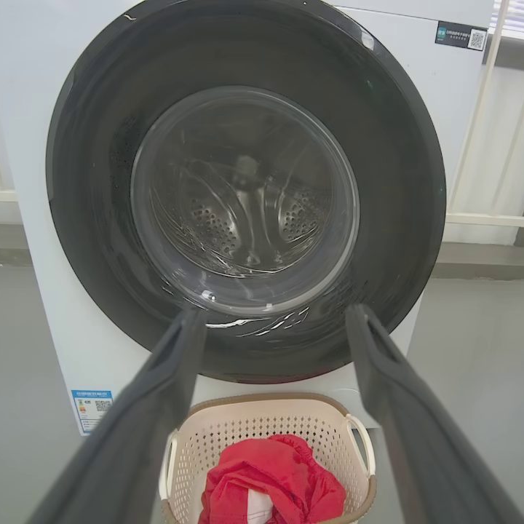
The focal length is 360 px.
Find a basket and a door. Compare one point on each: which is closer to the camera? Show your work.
Basket: pixel (259, 422), depth ≈ 64.8 cm
Door: pixel (397, 183), depth ≈ 45.1 cm
Depths: 45.1 < 64.8
Closer: door
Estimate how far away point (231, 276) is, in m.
0.592
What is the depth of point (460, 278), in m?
1.540
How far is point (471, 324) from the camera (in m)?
1.203
